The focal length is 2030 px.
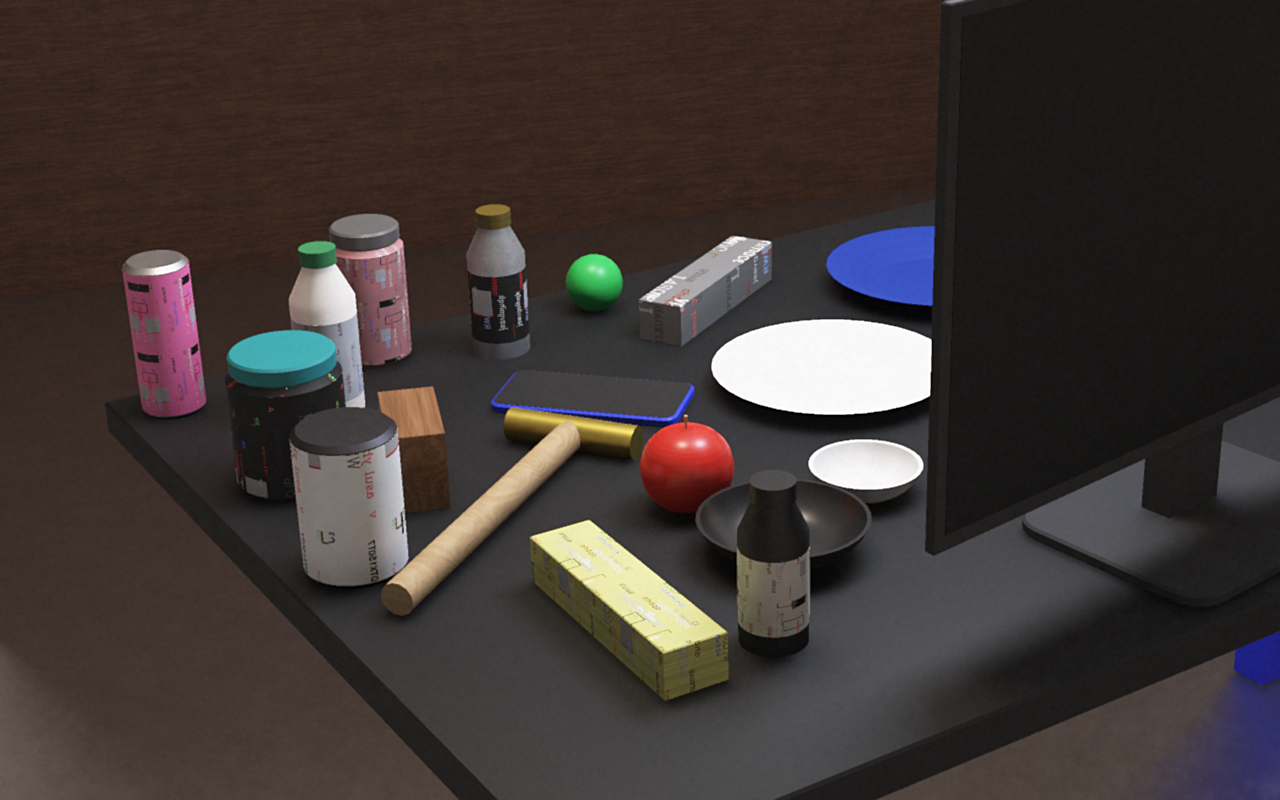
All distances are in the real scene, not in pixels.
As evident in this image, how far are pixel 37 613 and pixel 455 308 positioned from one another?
1431 millimetres

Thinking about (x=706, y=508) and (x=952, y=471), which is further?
(x=706, y=508)

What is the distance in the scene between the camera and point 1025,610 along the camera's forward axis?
136.1 cm

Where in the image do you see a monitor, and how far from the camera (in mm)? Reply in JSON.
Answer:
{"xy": [1108, 285], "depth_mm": 1307}

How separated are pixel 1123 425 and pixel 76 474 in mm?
2756

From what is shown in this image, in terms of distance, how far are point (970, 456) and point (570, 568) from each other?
0.919 ft

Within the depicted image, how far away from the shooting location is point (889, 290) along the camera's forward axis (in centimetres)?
190.5

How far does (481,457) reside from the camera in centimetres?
160.7

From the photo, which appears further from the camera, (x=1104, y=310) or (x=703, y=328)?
(x=703, y=328)

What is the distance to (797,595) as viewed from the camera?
130.3 centimetres

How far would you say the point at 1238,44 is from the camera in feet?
4.32

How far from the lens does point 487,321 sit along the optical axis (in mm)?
1778

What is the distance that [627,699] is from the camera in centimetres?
127.5

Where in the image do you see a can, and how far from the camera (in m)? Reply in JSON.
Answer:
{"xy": [164, 334], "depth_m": 1.658}

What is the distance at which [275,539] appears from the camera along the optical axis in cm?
148.9

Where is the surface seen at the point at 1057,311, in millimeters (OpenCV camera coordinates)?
(264, -56, 1281)

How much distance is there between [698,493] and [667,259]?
327.1 cm

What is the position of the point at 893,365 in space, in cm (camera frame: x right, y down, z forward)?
(21.7, -3.0, 173.8)

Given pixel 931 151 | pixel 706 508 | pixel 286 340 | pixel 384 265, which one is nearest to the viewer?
pixel 706 508
